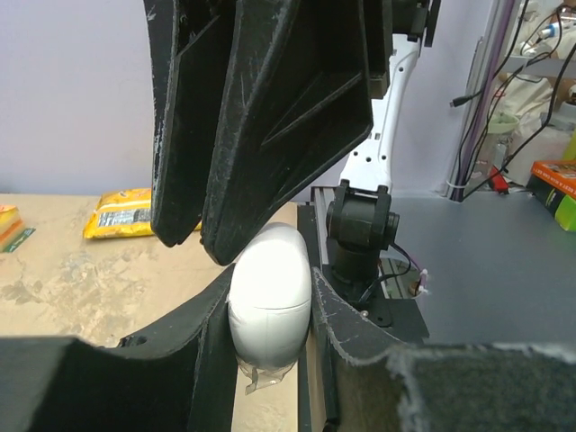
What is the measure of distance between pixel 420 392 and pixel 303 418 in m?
0.366

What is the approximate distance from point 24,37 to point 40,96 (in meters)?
0.102

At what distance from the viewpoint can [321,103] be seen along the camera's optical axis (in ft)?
0.396

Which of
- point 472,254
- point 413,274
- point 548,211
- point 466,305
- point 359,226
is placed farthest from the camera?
point 548,211

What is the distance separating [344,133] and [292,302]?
0.073 metres

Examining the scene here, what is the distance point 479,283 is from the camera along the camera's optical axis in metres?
0.517

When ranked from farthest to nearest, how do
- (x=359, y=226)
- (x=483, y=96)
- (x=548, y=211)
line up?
1. (x=548, y=211)
2. (x=483, y=96)
3. (x=359, y=226)

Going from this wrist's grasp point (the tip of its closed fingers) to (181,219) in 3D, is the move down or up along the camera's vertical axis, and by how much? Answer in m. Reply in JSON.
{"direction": "up", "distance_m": 0.024}

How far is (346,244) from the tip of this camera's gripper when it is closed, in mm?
322

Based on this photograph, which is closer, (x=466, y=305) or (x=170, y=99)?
(x=170, y=99)

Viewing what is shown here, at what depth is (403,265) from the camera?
540 mm

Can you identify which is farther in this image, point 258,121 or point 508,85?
point 508,85

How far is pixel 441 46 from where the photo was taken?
2.023 feet

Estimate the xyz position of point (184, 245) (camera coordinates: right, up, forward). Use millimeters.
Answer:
(-184, -44, 589)

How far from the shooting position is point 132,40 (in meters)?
0.618

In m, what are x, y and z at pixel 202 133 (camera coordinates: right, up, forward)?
(-0.032, 0.030, 0.123)

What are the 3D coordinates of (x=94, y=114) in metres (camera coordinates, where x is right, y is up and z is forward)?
(-0.394, 0.206, 0.686)

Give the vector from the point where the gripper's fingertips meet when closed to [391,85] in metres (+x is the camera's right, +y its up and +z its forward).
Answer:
(0.127, 0.188, 0.279)

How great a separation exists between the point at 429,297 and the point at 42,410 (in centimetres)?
51.3

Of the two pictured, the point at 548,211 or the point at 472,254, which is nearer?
the point at 472,254

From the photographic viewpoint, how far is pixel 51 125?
699mm

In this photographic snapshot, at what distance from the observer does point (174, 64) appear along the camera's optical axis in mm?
110

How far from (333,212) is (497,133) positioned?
492 mm

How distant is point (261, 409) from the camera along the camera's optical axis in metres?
0.353

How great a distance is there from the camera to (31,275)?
51.1 cm

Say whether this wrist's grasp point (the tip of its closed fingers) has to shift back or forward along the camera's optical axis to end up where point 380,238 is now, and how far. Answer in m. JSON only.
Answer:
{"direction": "forward", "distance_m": 0.277}

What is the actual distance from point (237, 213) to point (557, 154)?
873 millimetres
